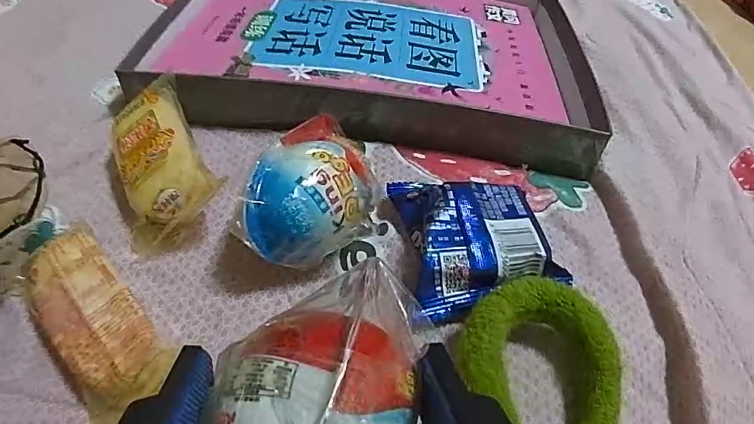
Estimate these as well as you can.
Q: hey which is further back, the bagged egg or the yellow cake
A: the yellow cake
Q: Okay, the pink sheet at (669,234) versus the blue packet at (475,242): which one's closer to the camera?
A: the blue packet
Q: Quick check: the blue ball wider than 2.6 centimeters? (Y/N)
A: Y
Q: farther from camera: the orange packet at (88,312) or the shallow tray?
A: the shallow tray
